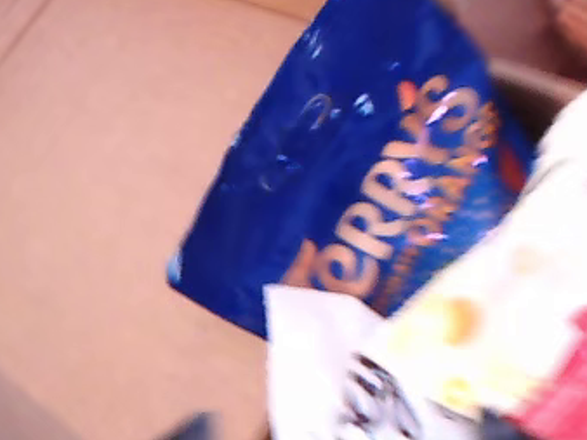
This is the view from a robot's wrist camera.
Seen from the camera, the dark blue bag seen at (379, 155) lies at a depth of 22.1cm.
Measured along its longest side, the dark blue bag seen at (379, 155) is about 10.4cm.
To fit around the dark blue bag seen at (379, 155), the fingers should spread 7.0cm.
